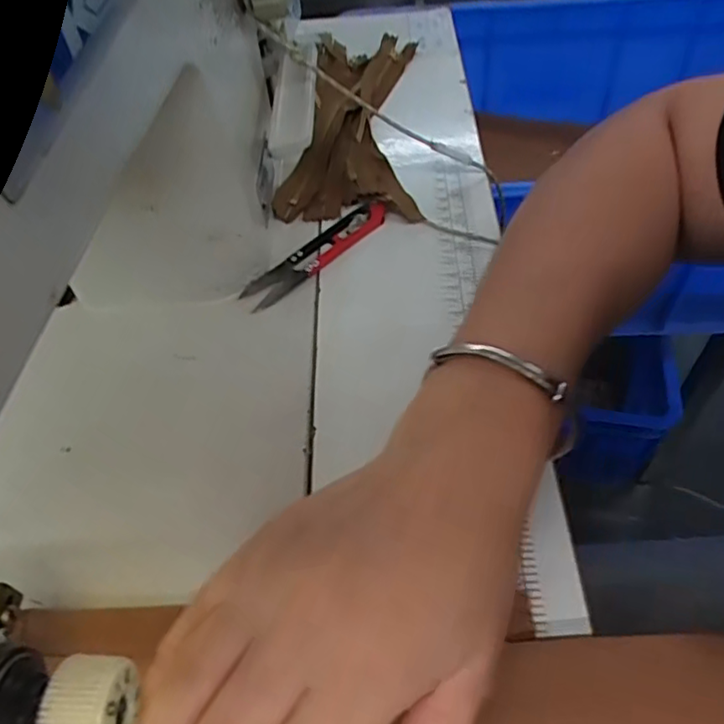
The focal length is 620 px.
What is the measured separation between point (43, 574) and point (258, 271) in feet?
0.616

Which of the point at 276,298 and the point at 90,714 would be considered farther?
the point at 276,298

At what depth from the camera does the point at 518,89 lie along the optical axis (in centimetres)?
72.7

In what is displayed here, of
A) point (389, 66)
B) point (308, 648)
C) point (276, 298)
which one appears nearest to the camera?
point (308, 648)

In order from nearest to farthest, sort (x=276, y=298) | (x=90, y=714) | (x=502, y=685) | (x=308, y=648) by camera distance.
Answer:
(x=90, y=714)
(x=308, y=648)
(x=502, y=685)
(x=276, y=298)

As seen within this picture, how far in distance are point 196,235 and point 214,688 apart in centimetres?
21.8

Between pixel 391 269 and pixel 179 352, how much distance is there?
126 millimetres

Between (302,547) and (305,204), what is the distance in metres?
0.255

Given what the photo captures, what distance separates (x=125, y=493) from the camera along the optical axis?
288 millimetres

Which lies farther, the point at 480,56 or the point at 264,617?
the point at 480,56

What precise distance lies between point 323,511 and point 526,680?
98 mm

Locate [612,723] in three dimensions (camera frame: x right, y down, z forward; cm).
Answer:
(8.6, 12.3, 21.2)

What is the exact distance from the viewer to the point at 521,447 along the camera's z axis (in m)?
0.216

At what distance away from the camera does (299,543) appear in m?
0.196

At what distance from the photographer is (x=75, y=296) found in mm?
355

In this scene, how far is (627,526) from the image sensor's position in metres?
1.007

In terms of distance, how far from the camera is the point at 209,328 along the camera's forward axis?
344 millimetres

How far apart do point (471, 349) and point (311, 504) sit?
0.082m

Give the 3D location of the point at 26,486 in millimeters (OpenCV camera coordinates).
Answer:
(-157, 58, 291)

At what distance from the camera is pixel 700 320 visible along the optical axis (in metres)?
0.627

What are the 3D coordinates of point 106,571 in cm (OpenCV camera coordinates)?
(-10.9, 9.0, 26.6)

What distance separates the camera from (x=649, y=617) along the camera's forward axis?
39.1cm

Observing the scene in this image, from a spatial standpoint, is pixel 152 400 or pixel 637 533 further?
pixel 637 533
